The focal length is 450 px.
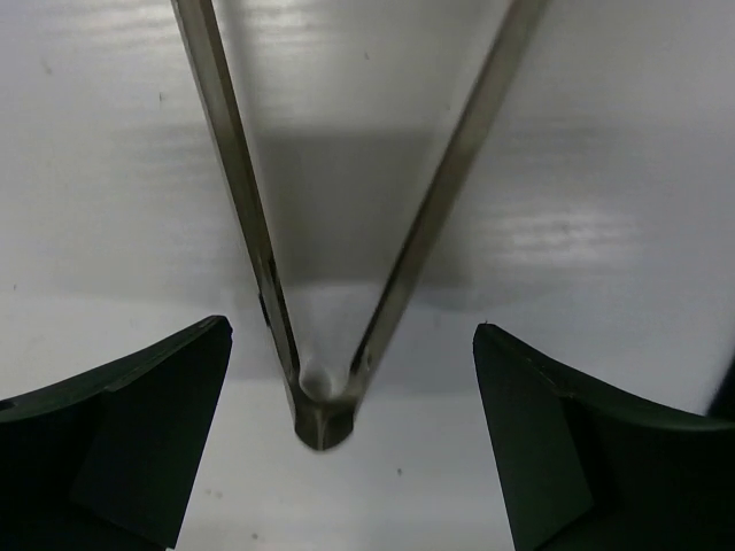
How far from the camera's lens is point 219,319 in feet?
0.48

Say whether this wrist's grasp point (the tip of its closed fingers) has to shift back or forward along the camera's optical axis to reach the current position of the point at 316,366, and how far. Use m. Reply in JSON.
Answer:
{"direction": "forward", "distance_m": 0.024}

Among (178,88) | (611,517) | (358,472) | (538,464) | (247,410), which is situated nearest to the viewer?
(611,517)

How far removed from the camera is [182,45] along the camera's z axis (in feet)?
0.39

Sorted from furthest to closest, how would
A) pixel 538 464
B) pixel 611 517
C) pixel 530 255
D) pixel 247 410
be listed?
pixel 247 410 > pixel 530 255 > pixel 538 464 > pixel 611 517

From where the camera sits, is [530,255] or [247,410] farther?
[247,410]

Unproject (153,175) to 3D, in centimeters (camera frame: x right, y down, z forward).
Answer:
(-6.4, -3.2, 13.5)

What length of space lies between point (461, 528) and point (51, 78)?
25.1 cm

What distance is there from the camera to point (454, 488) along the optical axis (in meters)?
0.21

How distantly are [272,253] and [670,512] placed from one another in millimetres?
121

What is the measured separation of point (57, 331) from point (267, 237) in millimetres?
90

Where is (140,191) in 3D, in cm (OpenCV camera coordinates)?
(-7.0, -2.7, 13.7)

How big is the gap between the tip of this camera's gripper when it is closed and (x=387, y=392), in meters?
0.04

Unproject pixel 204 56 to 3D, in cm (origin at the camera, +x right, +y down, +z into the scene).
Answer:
(-4.3, -5.9, 11.9)

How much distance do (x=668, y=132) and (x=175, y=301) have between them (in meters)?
0.17

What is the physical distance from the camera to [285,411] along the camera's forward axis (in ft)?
0.61

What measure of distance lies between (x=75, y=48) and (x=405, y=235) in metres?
0.10

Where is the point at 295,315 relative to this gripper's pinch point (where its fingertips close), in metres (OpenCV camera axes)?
(-0.020, -0.004, 0.012)

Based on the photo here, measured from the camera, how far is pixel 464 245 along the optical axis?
148 mm

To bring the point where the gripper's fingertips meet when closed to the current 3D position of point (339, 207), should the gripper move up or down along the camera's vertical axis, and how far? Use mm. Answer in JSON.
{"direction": "up", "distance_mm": 39}

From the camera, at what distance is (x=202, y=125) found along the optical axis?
12.8 cm

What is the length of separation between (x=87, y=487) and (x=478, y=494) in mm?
183

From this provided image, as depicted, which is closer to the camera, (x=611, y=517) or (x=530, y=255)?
(x=611, y=517)

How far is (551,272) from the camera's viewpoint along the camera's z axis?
0.15m

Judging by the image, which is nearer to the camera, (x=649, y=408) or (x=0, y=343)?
(x=649, y=408)

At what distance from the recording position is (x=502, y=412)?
0.388 ft

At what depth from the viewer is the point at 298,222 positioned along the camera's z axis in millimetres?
143
